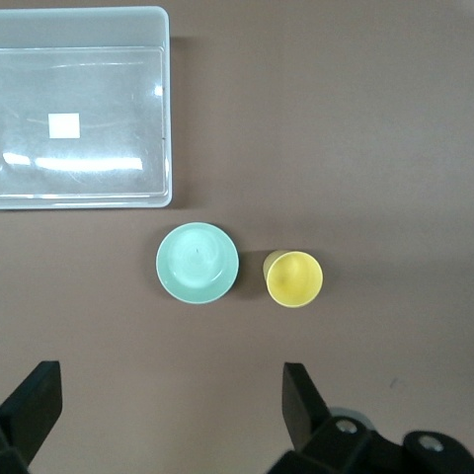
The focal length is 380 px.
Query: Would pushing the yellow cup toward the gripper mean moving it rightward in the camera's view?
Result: no
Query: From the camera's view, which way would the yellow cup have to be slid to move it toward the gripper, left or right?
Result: left
